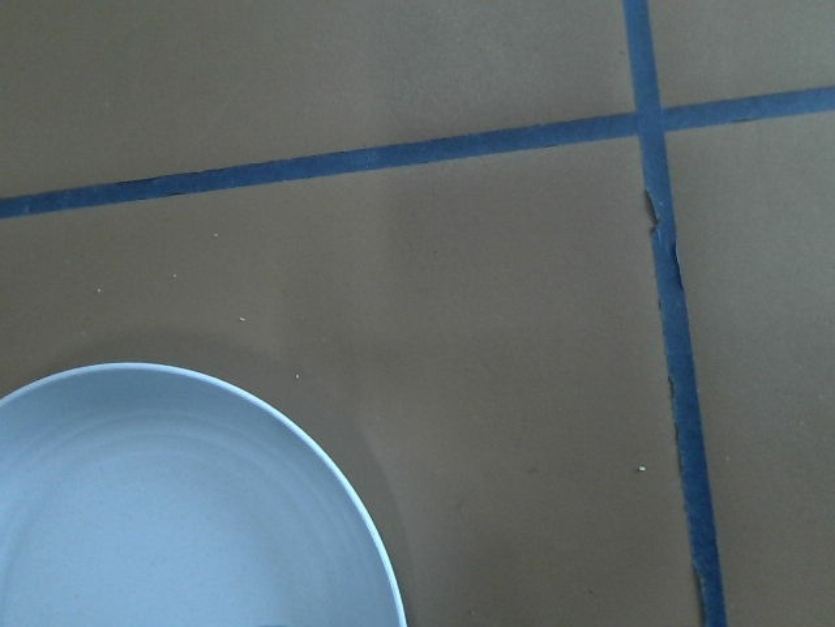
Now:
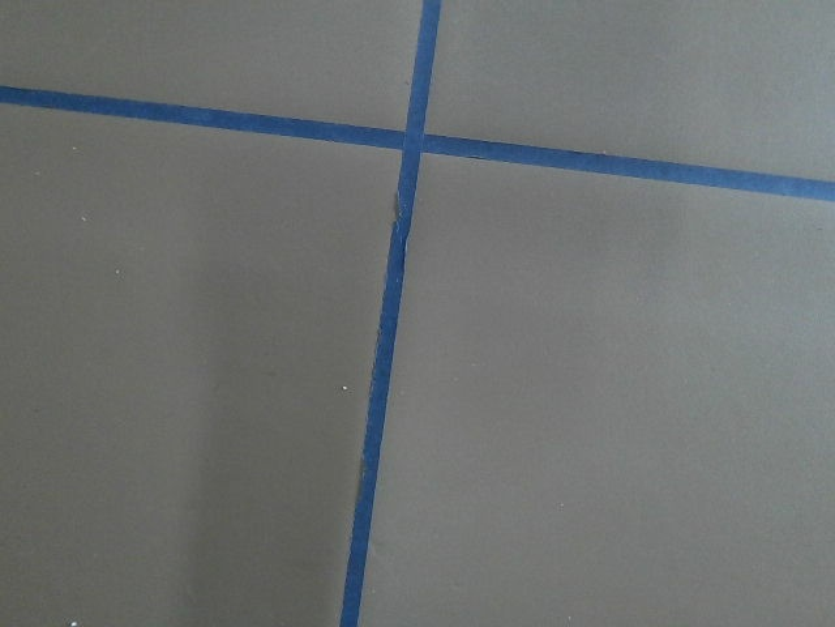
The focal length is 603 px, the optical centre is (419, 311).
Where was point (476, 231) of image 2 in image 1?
[770, 214]
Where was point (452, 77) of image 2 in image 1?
[679, 31]
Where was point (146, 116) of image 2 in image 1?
[299, 175]
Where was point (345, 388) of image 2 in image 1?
[642, 469]
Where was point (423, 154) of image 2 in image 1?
[668, 134]
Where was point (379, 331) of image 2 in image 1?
[669, 379]
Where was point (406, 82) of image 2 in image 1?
[621, 52]
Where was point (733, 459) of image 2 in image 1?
out of view
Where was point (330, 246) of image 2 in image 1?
[573, 280]
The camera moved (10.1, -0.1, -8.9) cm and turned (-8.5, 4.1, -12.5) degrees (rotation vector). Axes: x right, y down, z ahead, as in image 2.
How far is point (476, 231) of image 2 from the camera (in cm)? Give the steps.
In image 1: (770, 214)
Lens distortion: small
With the camera's turn undone = (770, 214) rotated by (8.5, -4.1, 12.5) degrees = (745, 200)
Disparity in x = 745 - 476 = 269 px
Pixels from centre = 745 - 419 = 326 px
Depth = (focal length * move right - pixels from centre * move ahead) / disparity = (603 * 10.1 - 326 * (-8.9)) / 269 = (6090.3 - (-2901.4)) / 269 = 8991.7 / 269 = 33.4 cm
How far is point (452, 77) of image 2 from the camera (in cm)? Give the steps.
In image 1: (679, 31)
Lens distortion: small
With the camera's turn undone = (679, 31) rotated by (8.5, -4.1, 12.5) degrees = (713, -11)
Disparity in x = 713 - 452 = 261 px
Pixels from centre = 713 - 419 = 294 px
Depth = (focal length * move right - pixels from centre * move ahead) / disparity = (603 * 10.1 - 294 * (-8.9)) / 261 = (6090.3 - (-2616.6)) / 261 = 8706.9 / 261 = 33.4 cm
